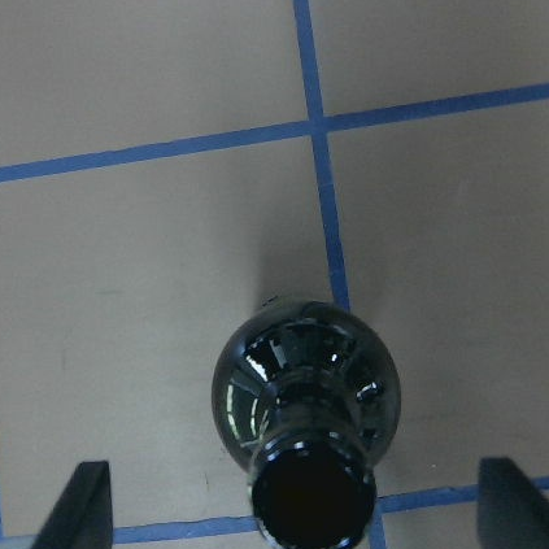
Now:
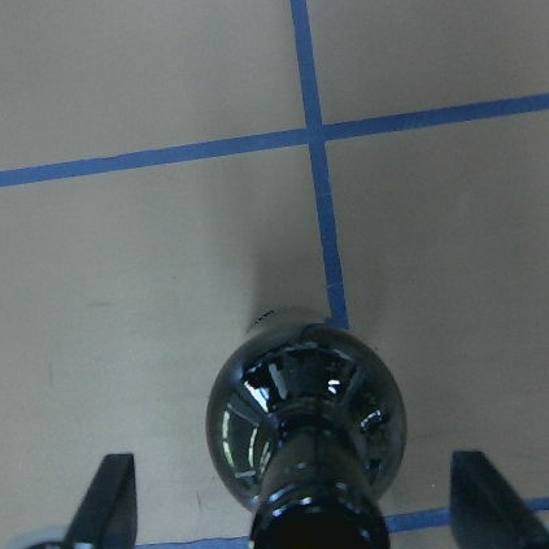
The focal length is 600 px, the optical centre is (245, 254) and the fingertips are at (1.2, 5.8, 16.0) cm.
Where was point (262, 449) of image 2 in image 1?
[262, 417]
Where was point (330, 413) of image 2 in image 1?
[327, 382]
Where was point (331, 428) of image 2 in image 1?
[328, 397]
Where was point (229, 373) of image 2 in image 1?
[232, 349]
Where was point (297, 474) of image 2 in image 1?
[291, 425]
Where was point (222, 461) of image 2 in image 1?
[227, 433]
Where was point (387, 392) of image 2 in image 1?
[383, 367]
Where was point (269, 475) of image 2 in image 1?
[267, 433]
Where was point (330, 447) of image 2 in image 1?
[326, 412]
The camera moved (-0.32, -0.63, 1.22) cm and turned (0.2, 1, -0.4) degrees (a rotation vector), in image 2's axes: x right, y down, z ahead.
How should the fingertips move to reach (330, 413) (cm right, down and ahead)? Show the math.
In image 1: (327, 382)
Lens distortion: small
Corrected for the turn = (327, 382) rotated by (-0.2, -1, 0.4) degrees = (316, 384)
Shift in y = 384 - 413 = -29 px
Pixels from centre = 384 - 254 = 130 px
Depth = (focal length · move down - pixels from centre · move ahead) / shift = (600 · (-0.63) - 130 · 1.22) / (-29) = (-378 - 158.6) / (-29) = -536.6 / (-29) = 18.5 cm
Right of the camera = (x - centre x) · depth / focal length = (330 - 245) · 18.5 / 600 = 2.6 cm
Down from the camera = (y - centre y) · depth / focal length = (413 - 254) · 18.5 / 600 = 4.9 cm
Offset = (right, down, depth) - fingertips = (2.6, 4.9, 18.5) - (1.2, 5.8, 16.0) = (1.4, -0.9, 2.5) cm
Between the fingers? no
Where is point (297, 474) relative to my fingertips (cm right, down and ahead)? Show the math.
In image 1: (291, 425)
Lens distortion: small
Corrected for the turn = (291, 425) rotated by (-0.2, -1, 0.4) degrees = (279, 427)
Shift in y = 427 - 474 = -47 px
Pixels from centre = 427 - 254 = 173 px
Depth = (focal length · move down - pixels from centre · move ahead) / shift = (600 · (-0.63) - 173 · 1.22) / (-47) = (-378 - 211.06) / (-47) = -589.06 / (-47) = 12.5 cm
Right of the camera = (x - centre x) · depth / focal length = (297 - 245) · 12.5 / 600 = 1.1 cm
Down from the camera = (y - centre y) · depth / focal length = (474 - 254) · 12.5 / 600 = 4.6 cm
Offset = (right, down, depth) - fingertips = (1.1, 4.6, 12.5) - (1.2, 5.8, 16.0) = (-0.1, -1.2, -3.5) cm
Between the fingers? maybe
